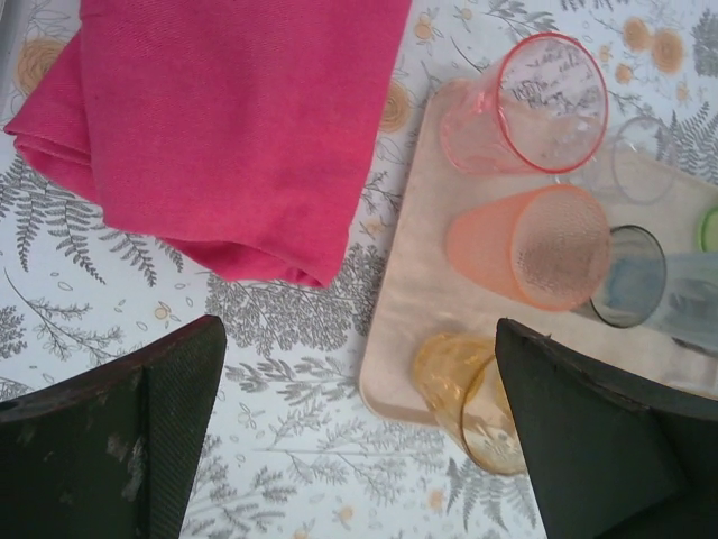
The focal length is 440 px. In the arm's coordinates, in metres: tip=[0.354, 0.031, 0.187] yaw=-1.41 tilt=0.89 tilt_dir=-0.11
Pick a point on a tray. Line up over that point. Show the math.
Tray: at (415, 281)
Where the gripper would land: (284, 290)
Offset right in the picture: about 0.101 m
Offset up in the picture: about 0.006 m
Picture right, in the arm's axes = (cos(yaw), sin(yaw)) = (cos(-1.41), sin(-1.41)) = (0.160, -0.987)
Picture up, in the arm's axes = (-sin(yaw), cos(yaw)) = (0.987, 0.160)
Move = offset right * picture right + offset up * picture up = 0.101 * (0.160, -0.987) + 0.006 * (0.987, 0.160) = (0.022, -0.099) m
Goal = tip + move = (0.354, 0.031) + (0.022, -0.099) = (0.376, -0.068) m
Length of the move = sqrt(0.022^2 + (-0.099)^2) = 0.101 m
Lined up to begin with (within 0.02 m)? 0.101 >= 0.02, so no
